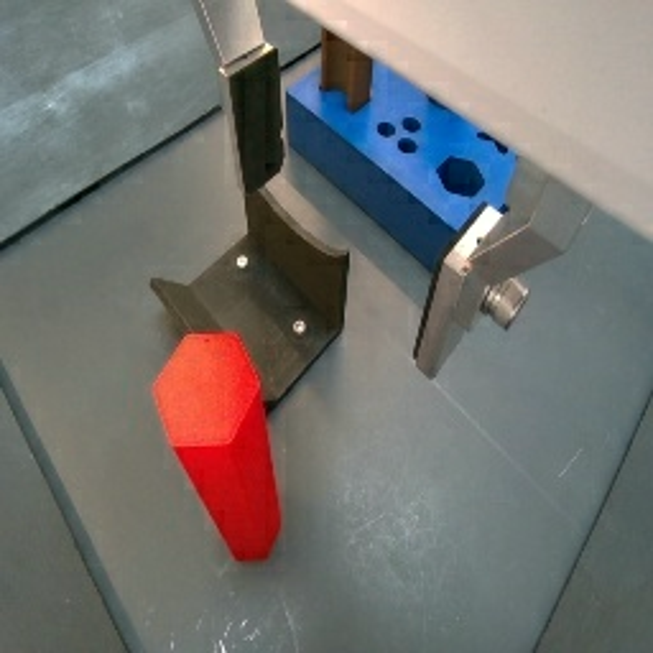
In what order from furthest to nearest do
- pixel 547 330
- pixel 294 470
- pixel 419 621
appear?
pixel 547 330, pixel 294 470, pixel 419 621

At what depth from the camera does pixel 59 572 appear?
0.24m

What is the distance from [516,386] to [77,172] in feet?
1.46

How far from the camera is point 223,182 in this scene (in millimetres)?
425

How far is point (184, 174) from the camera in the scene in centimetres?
42.9

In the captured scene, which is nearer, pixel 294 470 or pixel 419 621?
pixel 419 621

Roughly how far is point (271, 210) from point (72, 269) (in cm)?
20.0

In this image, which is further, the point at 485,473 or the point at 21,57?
the point at 21,57

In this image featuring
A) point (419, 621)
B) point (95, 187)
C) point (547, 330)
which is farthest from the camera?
point (95, 187)

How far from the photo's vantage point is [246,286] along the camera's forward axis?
1.166ft

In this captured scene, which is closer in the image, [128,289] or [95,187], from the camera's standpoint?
[128,289]

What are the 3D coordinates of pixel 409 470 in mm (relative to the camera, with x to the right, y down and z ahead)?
(66, 80, 293)

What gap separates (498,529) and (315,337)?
0.565 ft

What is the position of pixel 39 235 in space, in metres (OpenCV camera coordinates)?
(-0.276, -0.067, 0.389)

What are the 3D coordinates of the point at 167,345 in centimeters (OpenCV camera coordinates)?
(-12.9, 1.2, 33.6)

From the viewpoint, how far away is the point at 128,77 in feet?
1.40

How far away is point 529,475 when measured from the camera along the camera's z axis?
11.48 inches

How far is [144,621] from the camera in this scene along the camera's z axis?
0.25 meters

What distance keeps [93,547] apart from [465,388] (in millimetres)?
287

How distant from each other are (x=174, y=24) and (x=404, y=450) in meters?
0.43

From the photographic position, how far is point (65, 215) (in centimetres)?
40.0

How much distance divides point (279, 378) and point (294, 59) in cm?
36.2

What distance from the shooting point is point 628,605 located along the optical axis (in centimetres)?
22.8
